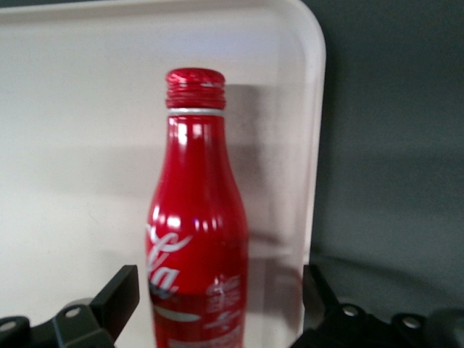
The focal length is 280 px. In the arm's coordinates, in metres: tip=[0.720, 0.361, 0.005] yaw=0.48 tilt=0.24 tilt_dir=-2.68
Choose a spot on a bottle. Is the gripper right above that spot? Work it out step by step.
Bottle: pixel (196, 238)
Spot straight below the gripper: (217, 270)
Offset right in the image ≈ 0.000 m
Offset up in the image ≈ 0.029 m
Image right, in the arm's axes = (cos(yaw), sin(yaw)) = (cos(0.48), sin(0.48)) = (0.887, 0.462)
Image up, in the arm's axes = (-sin(yaw), cos(yaw)) = (-0.462, 0.887)
Move = offset right × image right + offset up × image up = 0.000 × (0.887, 0.462) + 0.029 × (-0.462, 0.887) = (-0.013, 0.026) m
Target = tip + move = (0.720, 0.361) + (-0.013, 0.026) = (0.707, 0.387) m
Length of the move = √((-0.013)² + 0.026²) = 0.029 m
Lined up (within 0.02 m)? 0.029 ≥ 0.02, so no
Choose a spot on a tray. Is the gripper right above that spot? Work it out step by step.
Tray: pixel (72, 109)
Spot straight below the gripper: (217, 270)
Offset right in the image ≈ -0.102 m
Offset up in the image ≈ 0.094 m
Image right, in the arm's axes = (cos(yaw), sin(yaw)) = (cos(0.48), sin(0.48)) = (0.887, 0.462)
Image up, in the arm's axes = (-sin(yaw), cos(yaw)) = (-0.462, 0.887)
Move = offset right × image right + offset up × image up = -0.102 × (0.887, 0.462) + 0.094 × (-0.462, 0.887) = (-0.134, 0.036) m
Target = tip + move = (0.720, 0.361) + (-0.134, 0.036) = (0.586, 0.397) m
Length of the move = √((-0.134)² + 0.036²) = 0.139 m
Lined up (within 0.02 m)? 0.139 ≥ 0.02, so no
